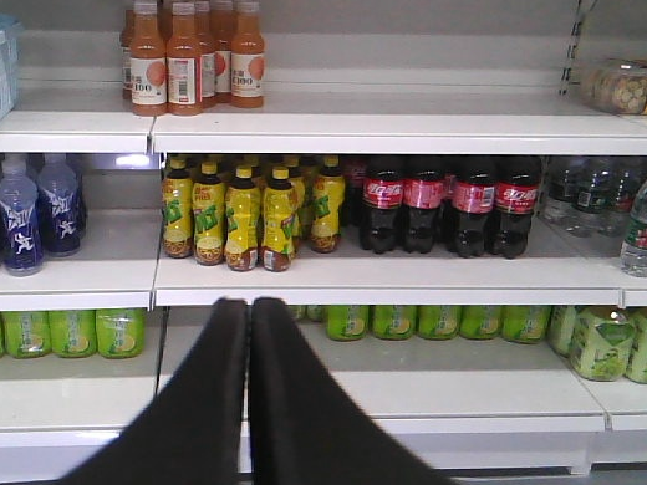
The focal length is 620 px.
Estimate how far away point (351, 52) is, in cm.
132.7
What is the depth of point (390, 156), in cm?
122.1
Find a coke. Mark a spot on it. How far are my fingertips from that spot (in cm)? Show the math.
Where the fingertips would meet: at (248, 343), depth ≈ 12.0 cm
Coke: at (382, 193), depth ≈ 121.5 cm
Forward = object depth − fingertip depth = 121.5 − 12.0 = 109.5 cm
Right of the fingertips ≈ 26.5 cm
Down from the fingertips ≈ -2.3 cm
Distance = √(forward² + right² + down²) = √(109.5² + 26.5² + (-2.3)²) = 112.7 cm
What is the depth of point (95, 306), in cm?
112.1
